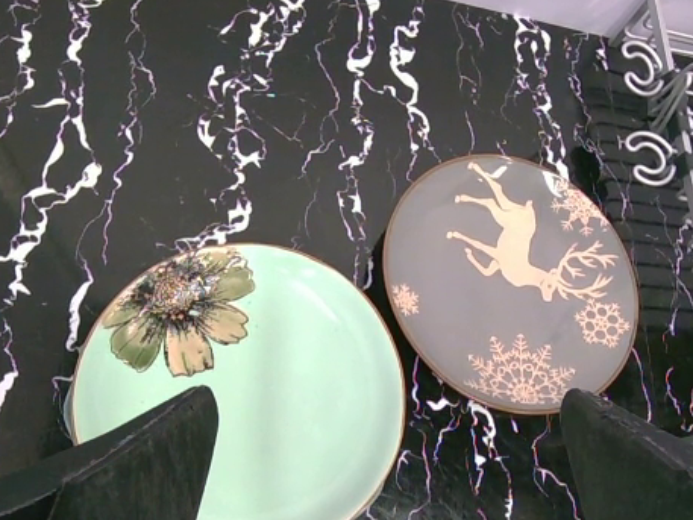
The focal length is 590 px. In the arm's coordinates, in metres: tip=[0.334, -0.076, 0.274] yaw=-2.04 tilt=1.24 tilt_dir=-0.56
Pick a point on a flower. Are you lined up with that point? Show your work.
Flower: at (178, 303)
Going straight down, the gripper lands at: (289, 490)
Gap right in the picture ≈ -0.081 m
Gap up in the picture ≈ 0.111 m
Picture right, in the arm's axes = (cos(yaw), sin(yaw)) = (cos(-2.04), sin(-2.04)) = (-0.452, -0.892)
Picture up, in the arm's axes = (-sin(yaw), cos(yaw)) = (0.892, -0.452)
Move = gap right × picture right + gap up × picture up = -0.081 × (-0.452, -0.892) + 0.111 × (0.892, -0.452) = (0.136, 0.022) m
Target = tip + move = (0.334, -0.076) + (0.136, 0.022) = (0.470, -0.054) m
Length of the move = √(0.136² + 0.022²) = 0.138 m
Lined up (within 0.02 m)? 0.138 ≥ 0.02, so no
